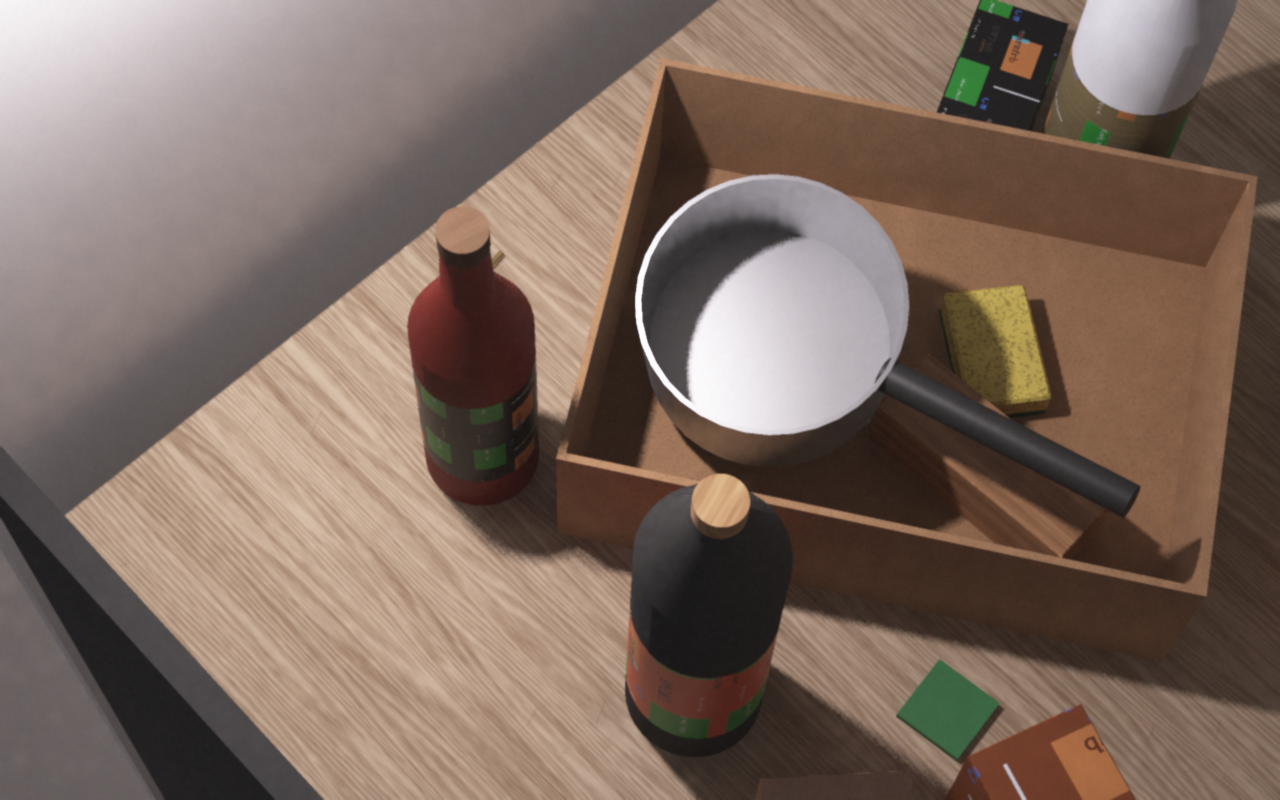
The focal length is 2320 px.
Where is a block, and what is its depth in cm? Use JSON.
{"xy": [984, 477], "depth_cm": 149.1}
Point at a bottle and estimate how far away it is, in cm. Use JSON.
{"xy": [704, 615], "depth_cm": 124.7}
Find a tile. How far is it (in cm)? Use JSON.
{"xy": [947, 710], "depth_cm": 147.4}
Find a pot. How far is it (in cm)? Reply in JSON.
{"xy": [804, 335], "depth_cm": 153.3}
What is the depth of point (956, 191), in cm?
160.4
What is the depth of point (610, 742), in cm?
146.6
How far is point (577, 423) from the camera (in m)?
1.454
